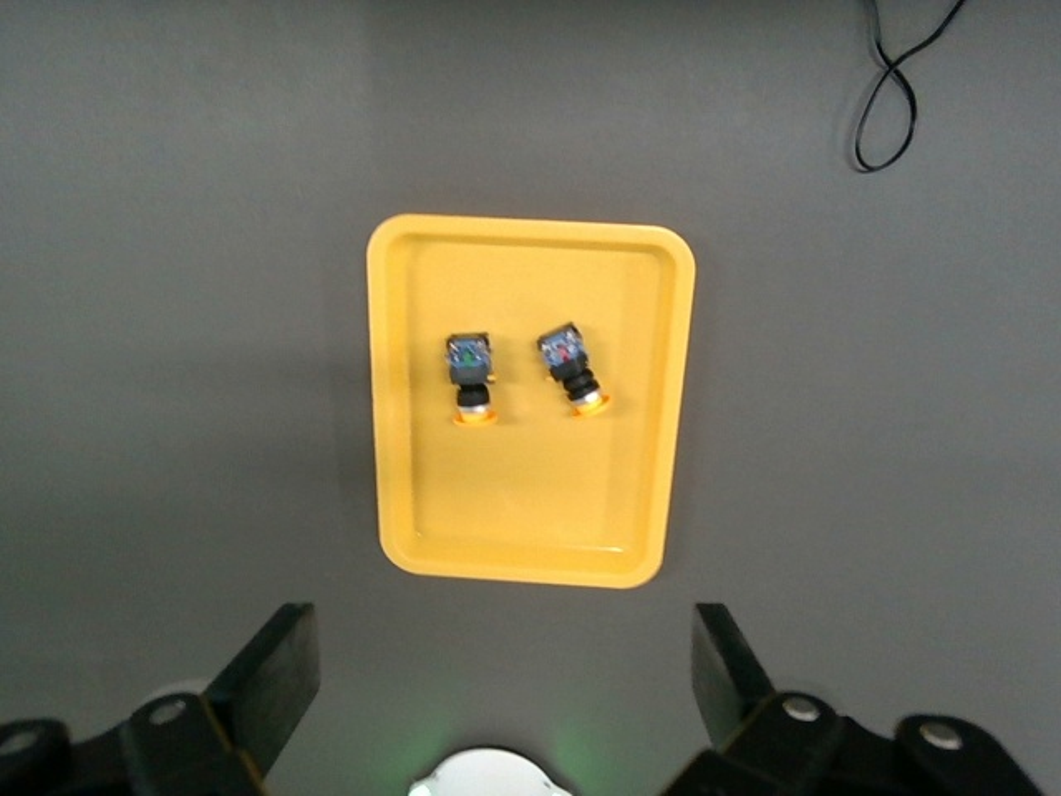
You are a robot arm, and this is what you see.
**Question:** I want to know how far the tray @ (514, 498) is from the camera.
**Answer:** Looks like 61.9 centimetres.

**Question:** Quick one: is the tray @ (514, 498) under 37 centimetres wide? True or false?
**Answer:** True

